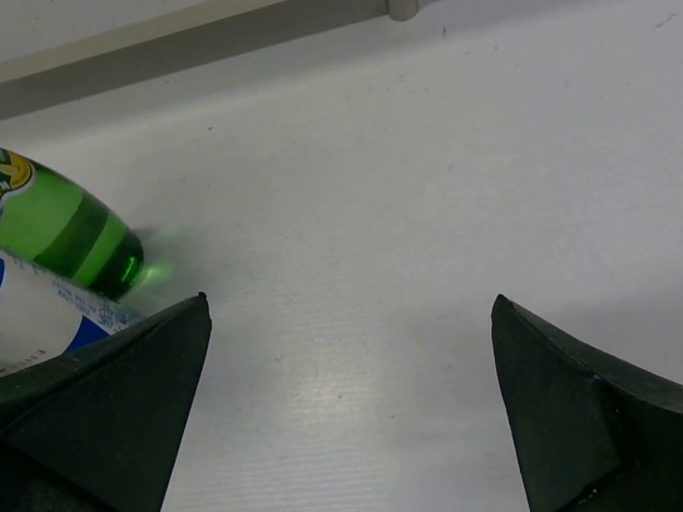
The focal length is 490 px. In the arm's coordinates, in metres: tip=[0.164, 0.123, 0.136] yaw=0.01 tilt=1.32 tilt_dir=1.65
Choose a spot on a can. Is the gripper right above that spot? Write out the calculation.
Can: pixel (20, 316)
Going straight down, the gripper lands at: (419, 387)
Error right in the image ≈ -0.165 m
Error up in the image ≈ 0.020 m
Image right, in the arm's axes = (cos(yaw), sin(yaw)) = (cos(0.01), sin(0.01)) = (1.000, 0.010)
Image up, in the arm's axes = (-sin(yaw), cos(yaw)) = (-0.010, 1.000)
Move = error right * image right + error up * image up = -0.165 * (1.000, 0.010) + 0.020 * (-0.010, 1.000) = (-0.165, 0.018) m
Target = tip + move = (0.164, 0.123) + (-0.165, 0.018) = (-0.001, 0.141) m
Distance to move = sqrt((-0.165)^2 + 0.018^2) = 0.166 m
Lined up (within 0.02 m)? 0.166 >= 0.02, so no
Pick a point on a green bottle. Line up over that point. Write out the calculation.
Green bottle: pixel (14, 200)
Going straight down, the gripper lands at: (419, 387)
Error right in the image ≈ -0.192 m
Error up in the image ≈ 0.084 m
Image right, in the arm's axes = (cos(yaw), sin(yaw)) = (cos(0.01), sin(0.01)) = (1.000, 0.010)
Image up, in the arm's axes = (-sin(yaw), cos(yaw)) = (-0.010, 1.000)
Move = error right * image right + error up * image up = -0.192 * (1.000, 0.010) + 0.084 * (-0.010, 1.000) = (-0.193, 0.082) m
Target = tip + move = (0.164, 0.123) + (-0.193, 0.082) = (-0.029, 0.205) m
Distance to move = sqrt((-0.193)^2 + 0.082^2) = 0.210 m
Already lined up (within 0.02 m)? 0.210 >= 0.02, so no
